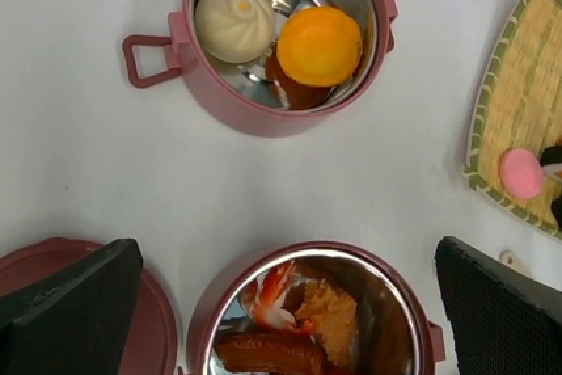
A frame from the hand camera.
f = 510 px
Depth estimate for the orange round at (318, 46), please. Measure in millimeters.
367 mm

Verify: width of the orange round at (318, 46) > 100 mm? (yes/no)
no

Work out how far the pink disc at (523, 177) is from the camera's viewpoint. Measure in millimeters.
437 mm

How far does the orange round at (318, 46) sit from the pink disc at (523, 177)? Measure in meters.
0.215 m

